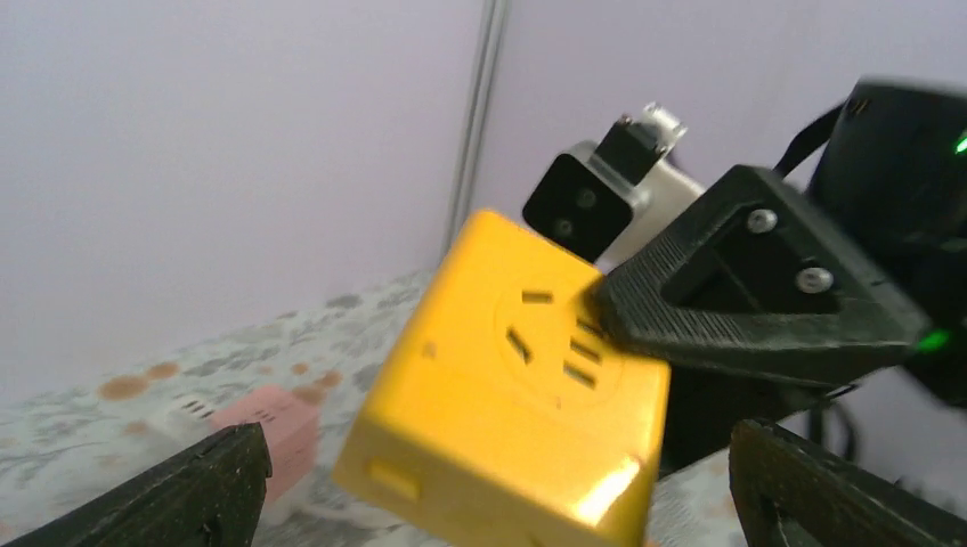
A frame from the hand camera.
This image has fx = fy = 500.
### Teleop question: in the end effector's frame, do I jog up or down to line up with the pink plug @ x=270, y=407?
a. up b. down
b.

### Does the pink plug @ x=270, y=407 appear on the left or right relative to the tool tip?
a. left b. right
a.

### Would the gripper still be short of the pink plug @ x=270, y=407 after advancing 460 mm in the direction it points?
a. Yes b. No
b.

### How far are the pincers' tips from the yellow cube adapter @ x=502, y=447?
9 mm.

